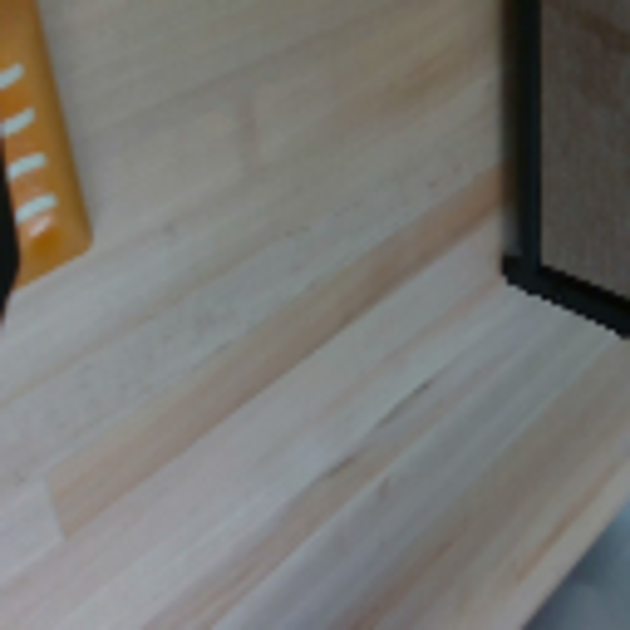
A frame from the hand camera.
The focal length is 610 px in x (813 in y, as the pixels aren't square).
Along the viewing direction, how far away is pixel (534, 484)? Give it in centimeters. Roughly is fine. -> Roughly 63 centimeters.
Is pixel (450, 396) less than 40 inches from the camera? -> Yes
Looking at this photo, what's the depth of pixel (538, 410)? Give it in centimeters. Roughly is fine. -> I'd estimate 61 centimeters.
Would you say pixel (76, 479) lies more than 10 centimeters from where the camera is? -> Yes
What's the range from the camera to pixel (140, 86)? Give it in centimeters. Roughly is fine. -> It's roughly 34 centimeters from the lens.
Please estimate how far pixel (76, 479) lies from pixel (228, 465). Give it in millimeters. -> Looks like 99 millimeters.
